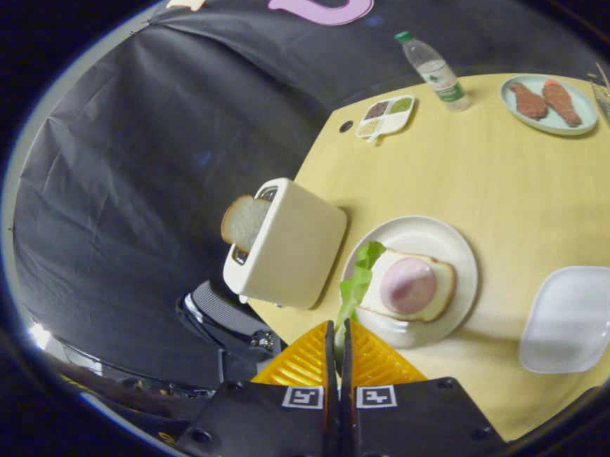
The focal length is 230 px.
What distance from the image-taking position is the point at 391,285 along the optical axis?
304 millimetres

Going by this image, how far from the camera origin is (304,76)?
2.312 feet

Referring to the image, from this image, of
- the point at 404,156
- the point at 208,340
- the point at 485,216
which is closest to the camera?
the point at 485,216

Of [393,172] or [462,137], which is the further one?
[393,172]

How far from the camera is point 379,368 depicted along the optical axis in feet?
0.27

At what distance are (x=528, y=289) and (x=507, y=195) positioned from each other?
0.15m

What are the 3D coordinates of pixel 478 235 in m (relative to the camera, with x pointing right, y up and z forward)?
(0.231, -0.009, 0.246)

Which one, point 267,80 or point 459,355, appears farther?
point 267,80

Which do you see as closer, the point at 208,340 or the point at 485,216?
the point at 485,216

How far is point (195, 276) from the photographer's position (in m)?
0.88

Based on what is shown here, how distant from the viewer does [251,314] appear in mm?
712

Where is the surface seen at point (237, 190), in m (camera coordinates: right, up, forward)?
(-0.267, 0.170, 0.871)

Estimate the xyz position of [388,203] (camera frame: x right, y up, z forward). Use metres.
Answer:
(0.152, 0.053, 0.400)

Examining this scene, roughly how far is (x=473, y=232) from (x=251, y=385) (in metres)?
0.32

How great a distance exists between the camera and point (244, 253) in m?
0.37

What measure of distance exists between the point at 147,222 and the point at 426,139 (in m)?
0.93

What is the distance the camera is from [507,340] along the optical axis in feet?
0.52

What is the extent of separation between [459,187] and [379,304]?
244 mm

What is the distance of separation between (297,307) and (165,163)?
2.427 feet

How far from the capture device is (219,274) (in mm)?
927

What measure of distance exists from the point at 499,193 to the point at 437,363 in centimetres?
28.9

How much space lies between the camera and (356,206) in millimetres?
465

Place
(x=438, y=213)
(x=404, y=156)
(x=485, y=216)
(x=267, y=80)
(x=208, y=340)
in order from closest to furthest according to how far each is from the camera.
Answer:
(x=485, y=216), (x=438, y=213), (x=404, y=156), (x=267, y=80), (x=208, y=340)
